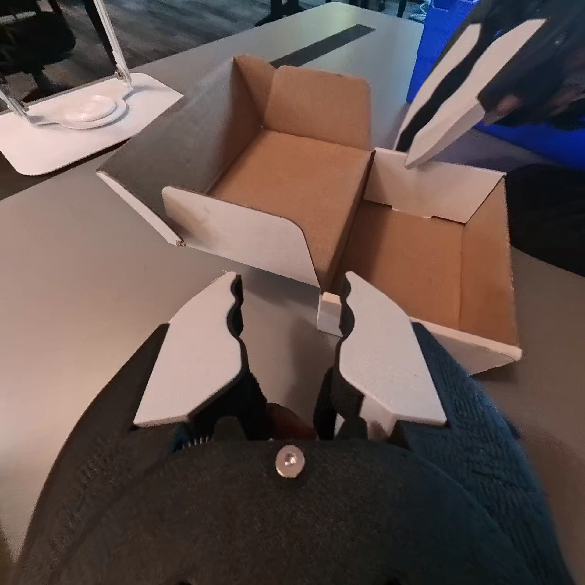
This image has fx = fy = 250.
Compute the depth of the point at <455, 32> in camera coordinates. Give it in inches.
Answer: 7.5 inches
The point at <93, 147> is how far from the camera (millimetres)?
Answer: 292 millimetres
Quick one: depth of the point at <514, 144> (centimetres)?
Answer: 30.6 centimetres
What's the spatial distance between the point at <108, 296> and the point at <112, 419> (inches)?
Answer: 7.0 inches
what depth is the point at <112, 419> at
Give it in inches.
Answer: 2.4 inches
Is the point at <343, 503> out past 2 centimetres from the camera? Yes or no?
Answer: yes
